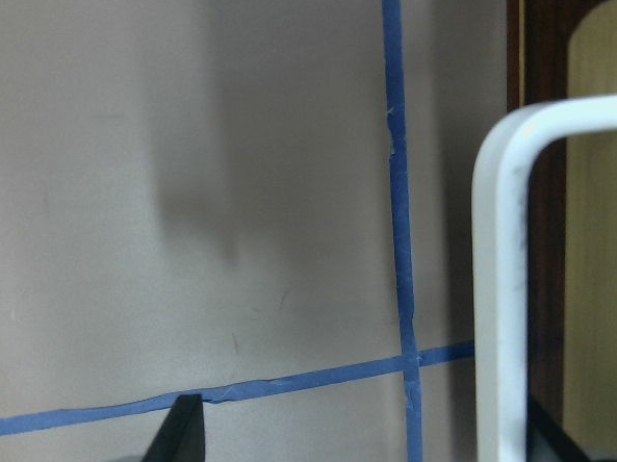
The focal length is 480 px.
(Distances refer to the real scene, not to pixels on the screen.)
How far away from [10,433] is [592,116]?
30.5cm

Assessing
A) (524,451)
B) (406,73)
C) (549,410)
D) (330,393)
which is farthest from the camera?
(330,393)

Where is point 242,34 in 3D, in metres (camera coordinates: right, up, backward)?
(-0.032, 0.097, -0.238)

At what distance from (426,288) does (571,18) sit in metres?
0.153

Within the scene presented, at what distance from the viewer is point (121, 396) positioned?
263 mm

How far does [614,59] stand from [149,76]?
19.4 cm

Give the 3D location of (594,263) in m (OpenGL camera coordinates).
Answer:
(0.098, -0.011, -0.164)

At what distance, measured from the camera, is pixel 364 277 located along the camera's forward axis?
0.896 ft

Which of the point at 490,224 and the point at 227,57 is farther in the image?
the point at 227,57

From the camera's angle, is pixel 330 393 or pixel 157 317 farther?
pixel 330 393

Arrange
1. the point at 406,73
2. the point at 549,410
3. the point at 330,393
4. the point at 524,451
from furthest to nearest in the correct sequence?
1. the point at 330,393
2. the point at 406,73
3. the point at 549,410
4. the point at 524,451

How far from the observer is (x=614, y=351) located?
0.160 meters

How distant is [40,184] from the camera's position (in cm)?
23.6

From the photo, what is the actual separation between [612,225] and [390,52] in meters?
0.144

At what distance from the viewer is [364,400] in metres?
0.288

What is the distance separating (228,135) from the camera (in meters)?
0.246

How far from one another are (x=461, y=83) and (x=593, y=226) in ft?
0.414

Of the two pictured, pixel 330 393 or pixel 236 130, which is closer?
pixel 236 130

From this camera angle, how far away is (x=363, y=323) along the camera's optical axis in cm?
27.8

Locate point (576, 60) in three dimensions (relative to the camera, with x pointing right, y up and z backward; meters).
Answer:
(0.098, 0.062, -0.175)

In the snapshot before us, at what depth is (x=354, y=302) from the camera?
27.5 centimetres

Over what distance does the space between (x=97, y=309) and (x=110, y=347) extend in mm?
22

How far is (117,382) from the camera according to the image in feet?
0.857
